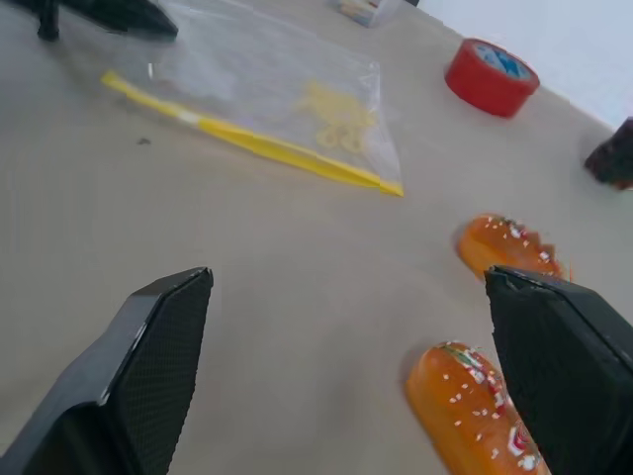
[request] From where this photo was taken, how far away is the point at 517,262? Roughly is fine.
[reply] 0.25 meters
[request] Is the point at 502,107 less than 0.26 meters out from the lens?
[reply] no
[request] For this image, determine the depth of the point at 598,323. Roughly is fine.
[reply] 0.06 meters
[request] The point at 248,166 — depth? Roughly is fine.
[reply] 0.26 meters
